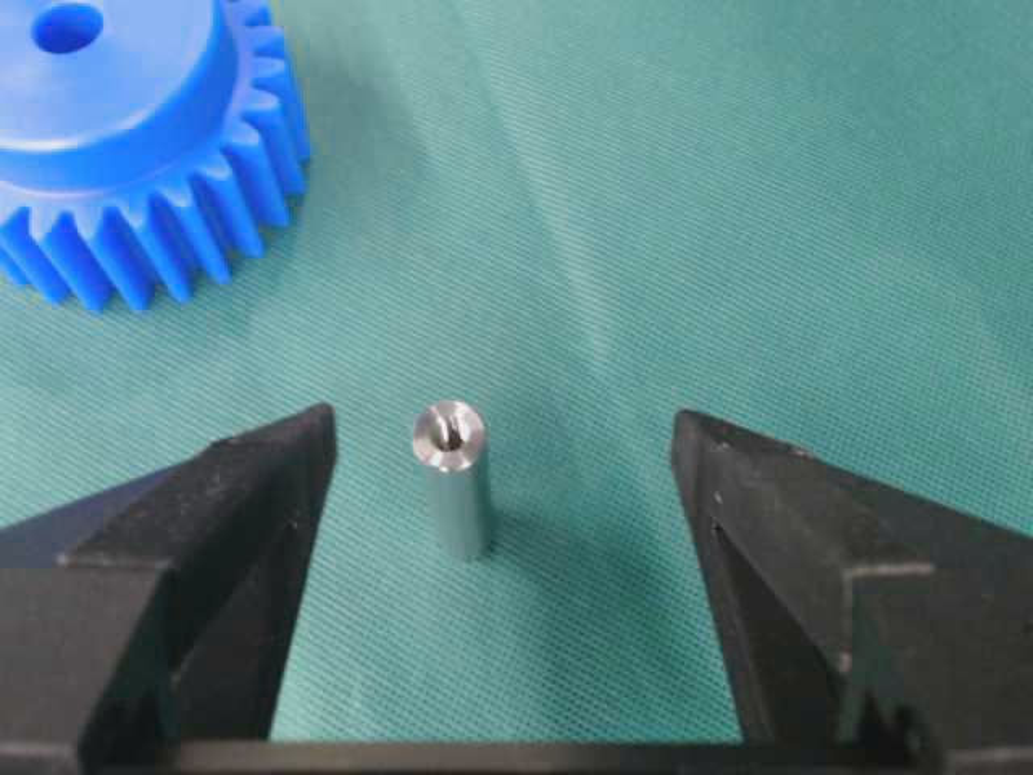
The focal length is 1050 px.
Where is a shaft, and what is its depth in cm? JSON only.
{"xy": [454, 475], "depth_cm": 16.4}
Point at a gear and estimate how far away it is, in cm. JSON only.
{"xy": [147, 146], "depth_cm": 20.1}
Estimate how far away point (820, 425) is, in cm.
21.5
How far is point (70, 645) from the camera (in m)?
0.083
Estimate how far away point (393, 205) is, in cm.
24.0
